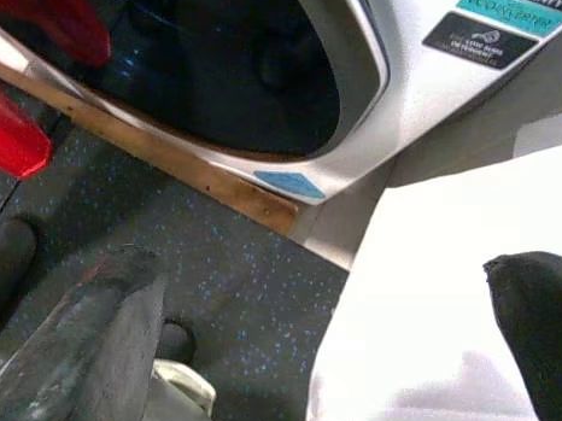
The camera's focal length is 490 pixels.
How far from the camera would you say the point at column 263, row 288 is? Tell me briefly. The depth is 65.4 cm.
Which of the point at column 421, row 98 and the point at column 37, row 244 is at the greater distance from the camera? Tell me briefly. The point at column 37, row 244 sits farther back.
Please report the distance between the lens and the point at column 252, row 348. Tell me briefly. That's 63.9 cm.
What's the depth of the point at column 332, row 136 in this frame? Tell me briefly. Roughly 39.6 cm from the viewpoint.
